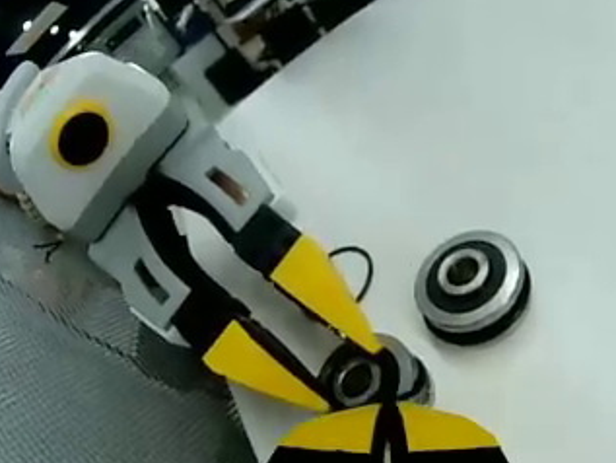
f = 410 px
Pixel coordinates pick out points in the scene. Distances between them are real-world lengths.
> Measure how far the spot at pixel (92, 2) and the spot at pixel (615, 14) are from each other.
About 5637 mm
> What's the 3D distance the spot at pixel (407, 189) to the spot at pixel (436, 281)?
About 88 mm
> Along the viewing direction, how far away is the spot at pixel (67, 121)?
About 137 mm
